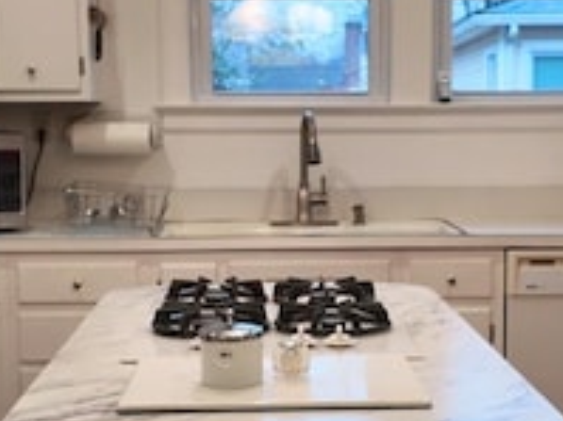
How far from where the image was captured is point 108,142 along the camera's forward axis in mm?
4304

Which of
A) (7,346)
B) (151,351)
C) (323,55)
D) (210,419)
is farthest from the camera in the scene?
(323,55)

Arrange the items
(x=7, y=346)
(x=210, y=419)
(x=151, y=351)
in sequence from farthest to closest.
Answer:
(x=7, y=346)
(x=151, y=351)
(x=210, y=419)

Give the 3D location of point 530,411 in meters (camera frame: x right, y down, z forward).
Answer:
(0.37, 0.30, 1.75)

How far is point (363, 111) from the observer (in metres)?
4.57

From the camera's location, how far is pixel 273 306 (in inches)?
108

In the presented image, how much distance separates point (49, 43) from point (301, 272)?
1.16 m

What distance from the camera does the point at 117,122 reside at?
14.3ft

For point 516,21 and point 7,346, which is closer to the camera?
point 7,346

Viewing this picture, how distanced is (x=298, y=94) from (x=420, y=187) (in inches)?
23.1

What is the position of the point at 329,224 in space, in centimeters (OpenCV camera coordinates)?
(18, 5, 444)

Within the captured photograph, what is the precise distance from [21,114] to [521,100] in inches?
74.2

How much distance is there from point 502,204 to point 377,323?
227 cm

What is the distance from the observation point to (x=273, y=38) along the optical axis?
4.66 metres

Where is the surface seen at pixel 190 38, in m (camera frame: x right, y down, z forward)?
(-0.34, -0.64, 4.57)

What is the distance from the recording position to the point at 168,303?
2.59 metres

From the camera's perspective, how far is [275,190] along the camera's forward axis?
4.56 m

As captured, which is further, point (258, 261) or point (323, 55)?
point (323, 55)

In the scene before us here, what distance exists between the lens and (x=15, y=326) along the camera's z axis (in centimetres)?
397

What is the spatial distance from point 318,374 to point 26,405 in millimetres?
478

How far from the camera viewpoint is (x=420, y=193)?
4586 mm

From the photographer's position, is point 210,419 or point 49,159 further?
point 49,159

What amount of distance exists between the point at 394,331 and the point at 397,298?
0.45 metres
